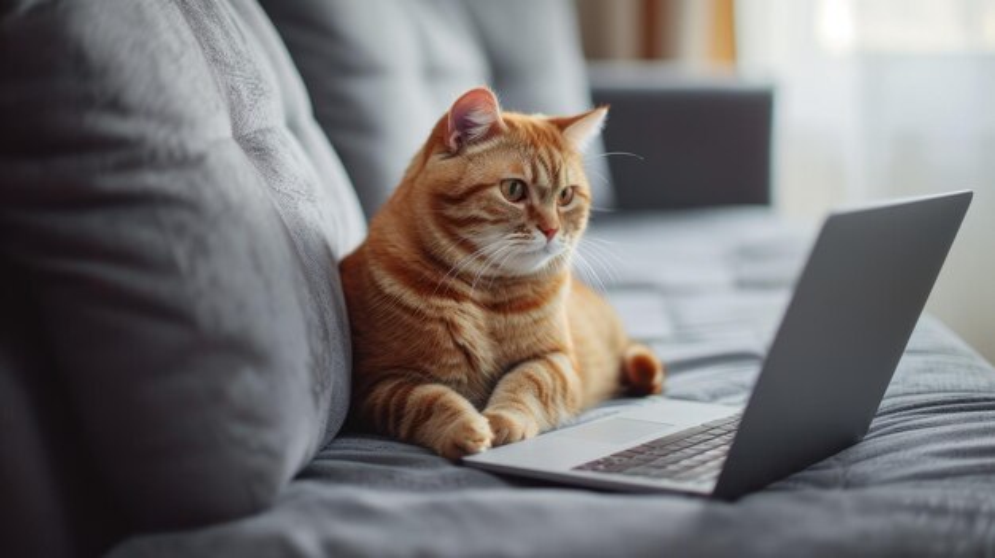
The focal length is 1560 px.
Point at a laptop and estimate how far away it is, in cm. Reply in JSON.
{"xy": [792, 377], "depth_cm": 100.0}
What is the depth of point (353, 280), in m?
1.262
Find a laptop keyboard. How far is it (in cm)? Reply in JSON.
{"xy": [674, 453], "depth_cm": 109.0}
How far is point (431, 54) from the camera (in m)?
1.849
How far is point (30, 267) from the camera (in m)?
0.988
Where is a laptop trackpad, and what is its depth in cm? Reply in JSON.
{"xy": [615, 430], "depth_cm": 118.2}
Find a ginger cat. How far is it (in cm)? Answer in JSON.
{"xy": [483, 288], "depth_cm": 126.1}
